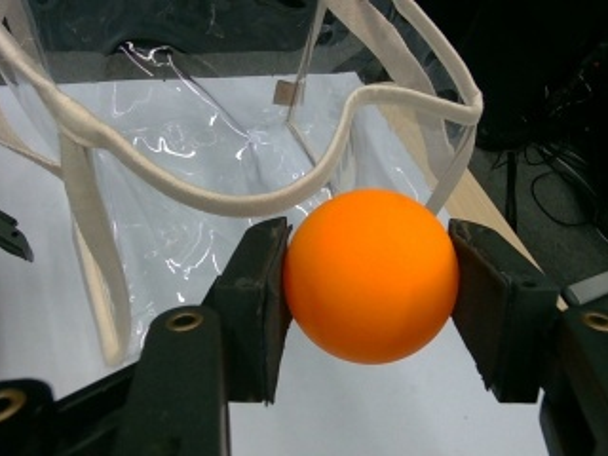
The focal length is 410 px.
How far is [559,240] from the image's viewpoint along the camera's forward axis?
139.2 cm

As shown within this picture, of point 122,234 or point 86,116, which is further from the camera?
point 122,234

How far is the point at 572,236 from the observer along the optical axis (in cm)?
141.5

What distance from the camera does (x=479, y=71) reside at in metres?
1.38

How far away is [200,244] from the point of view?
350 millimetres

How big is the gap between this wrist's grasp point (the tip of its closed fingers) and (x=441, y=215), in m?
0.36

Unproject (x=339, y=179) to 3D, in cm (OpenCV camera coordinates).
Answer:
(3.6, -4.9, 41.8)

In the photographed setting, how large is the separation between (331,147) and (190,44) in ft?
0.94

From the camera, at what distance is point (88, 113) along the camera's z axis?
0.13m

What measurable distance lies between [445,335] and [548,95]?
1.47m

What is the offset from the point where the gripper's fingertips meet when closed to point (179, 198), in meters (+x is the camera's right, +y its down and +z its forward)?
(-0.056, -0.018, 0.022)

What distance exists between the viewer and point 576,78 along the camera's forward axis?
1482mm

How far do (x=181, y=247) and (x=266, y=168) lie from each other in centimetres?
12.1

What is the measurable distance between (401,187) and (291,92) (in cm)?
15.4

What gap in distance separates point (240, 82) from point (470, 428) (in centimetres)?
40.0

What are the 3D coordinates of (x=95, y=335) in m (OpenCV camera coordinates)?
(-0.143, 0.074, 0.294)

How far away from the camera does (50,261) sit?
0.32m

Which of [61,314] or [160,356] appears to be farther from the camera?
[61,314]

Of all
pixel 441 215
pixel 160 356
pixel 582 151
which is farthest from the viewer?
pixel 582 151

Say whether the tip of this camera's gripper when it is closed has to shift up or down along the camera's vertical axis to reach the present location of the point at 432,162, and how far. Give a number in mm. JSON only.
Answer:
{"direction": "up", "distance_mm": 50}

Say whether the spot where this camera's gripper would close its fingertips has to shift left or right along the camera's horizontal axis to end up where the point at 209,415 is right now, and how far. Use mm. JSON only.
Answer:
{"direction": "left", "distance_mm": 28}

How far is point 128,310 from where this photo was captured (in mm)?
223

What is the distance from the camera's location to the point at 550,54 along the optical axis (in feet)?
4.18

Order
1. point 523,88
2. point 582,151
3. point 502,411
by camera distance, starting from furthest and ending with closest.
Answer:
point 582,151 → point 523,88 → point 502,411

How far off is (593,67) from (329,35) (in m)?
1.58

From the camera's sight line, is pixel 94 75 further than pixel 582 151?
No

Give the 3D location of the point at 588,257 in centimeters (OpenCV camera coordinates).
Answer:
(100.1, 10.4, 137.8)
